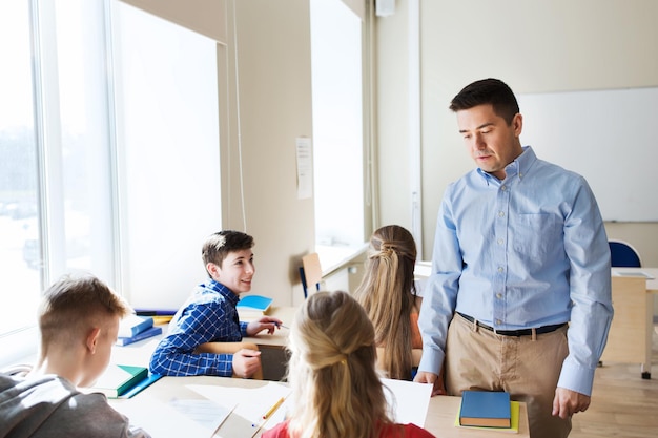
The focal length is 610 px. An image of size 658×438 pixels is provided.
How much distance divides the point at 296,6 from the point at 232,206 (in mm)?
1439

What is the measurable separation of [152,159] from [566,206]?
181cm

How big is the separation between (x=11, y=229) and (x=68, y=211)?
0.32 m

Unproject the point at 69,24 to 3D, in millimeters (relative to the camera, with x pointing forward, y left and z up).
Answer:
(2400, 1017, 763)

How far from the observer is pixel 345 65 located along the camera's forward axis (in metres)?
5.19

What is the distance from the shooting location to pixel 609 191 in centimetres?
506

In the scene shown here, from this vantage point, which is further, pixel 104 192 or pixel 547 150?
pixel 547 150

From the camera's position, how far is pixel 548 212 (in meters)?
1.60

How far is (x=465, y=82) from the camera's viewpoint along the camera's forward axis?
17.6 ft

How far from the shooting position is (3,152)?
6.84ft

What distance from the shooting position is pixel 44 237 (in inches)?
90.0

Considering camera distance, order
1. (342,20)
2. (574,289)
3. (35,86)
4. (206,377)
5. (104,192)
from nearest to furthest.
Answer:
(574,289) < (206,377) < (35,86) < (104,192) < (342,20)

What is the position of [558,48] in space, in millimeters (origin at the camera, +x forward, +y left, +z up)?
(5105, -1918, 1422)

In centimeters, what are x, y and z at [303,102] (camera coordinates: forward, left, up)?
(374, 16, 71)

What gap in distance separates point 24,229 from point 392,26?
4.11 meters

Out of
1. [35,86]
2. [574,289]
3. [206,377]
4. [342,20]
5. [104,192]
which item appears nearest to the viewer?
[574,289]

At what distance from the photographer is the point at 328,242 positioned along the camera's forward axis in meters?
5.35

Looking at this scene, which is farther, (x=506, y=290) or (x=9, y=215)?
(x=9, y=215)

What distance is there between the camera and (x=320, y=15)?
5.05 m

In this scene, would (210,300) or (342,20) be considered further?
(342,20)

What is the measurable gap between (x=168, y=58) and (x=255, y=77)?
517 millimetres

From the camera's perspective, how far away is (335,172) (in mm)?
5344

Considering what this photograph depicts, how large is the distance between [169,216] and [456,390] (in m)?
1.54
